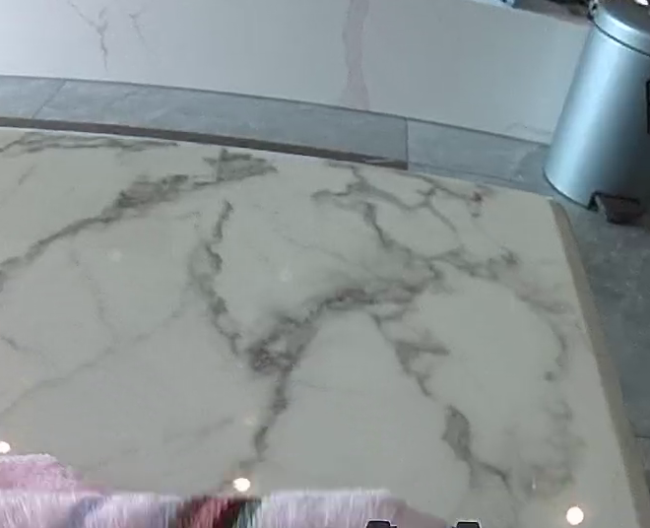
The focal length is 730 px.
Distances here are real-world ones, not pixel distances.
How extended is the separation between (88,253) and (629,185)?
1.191 m

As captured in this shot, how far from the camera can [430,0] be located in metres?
1.444

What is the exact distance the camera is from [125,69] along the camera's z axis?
1.584 metres

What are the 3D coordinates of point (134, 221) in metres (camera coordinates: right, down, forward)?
(-0.138, -0.033, 0.522)

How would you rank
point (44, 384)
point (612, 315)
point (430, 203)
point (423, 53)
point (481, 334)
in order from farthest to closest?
point (423, 53), point (612, 315), point (430, 203), point (481, 334), point (44, 384)

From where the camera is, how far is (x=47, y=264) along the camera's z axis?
0.474 m

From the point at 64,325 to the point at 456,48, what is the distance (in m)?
1.246

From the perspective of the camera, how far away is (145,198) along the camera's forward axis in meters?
0.546

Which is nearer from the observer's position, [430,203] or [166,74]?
[430,203]

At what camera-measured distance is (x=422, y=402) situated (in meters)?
0.414

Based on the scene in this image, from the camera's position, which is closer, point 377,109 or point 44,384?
point 44,384

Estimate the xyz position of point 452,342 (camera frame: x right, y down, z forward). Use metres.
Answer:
(0.080, 0.049, 0.457)

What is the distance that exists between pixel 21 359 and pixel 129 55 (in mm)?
1295

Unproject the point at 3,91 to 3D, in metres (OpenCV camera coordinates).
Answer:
(-0.742, -0.410, 1.550)

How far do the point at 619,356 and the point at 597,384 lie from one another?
0.701 meters

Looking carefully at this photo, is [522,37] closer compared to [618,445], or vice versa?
[618,445]

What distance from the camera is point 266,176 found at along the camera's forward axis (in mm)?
586

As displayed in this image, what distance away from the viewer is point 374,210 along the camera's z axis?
566mm

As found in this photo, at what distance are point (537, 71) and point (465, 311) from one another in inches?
45.84

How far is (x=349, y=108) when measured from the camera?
5.269ft

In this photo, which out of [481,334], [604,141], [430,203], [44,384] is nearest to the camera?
[44,384]

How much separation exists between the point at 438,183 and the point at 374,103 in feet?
3.343

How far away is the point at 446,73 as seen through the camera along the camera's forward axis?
1.531 metres
